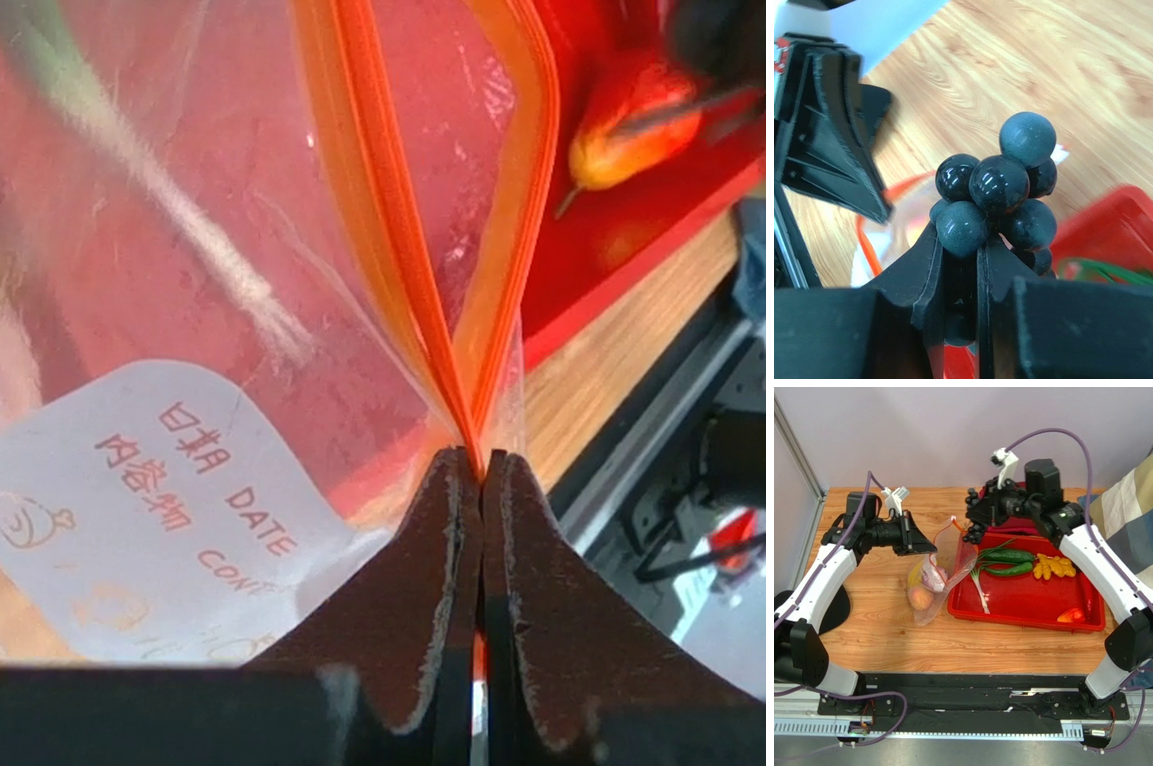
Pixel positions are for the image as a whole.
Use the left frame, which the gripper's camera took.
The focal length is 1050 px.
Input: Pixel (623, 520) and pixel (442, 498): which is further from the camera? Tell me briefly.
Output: Farther: pixel (623, 520)
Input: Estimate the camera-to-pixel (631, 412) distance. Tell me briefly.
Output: Its depth is about 24.3 inches.
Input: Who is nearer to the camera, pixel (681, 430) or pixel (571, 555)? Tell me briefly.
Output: Pixel (571, 555).
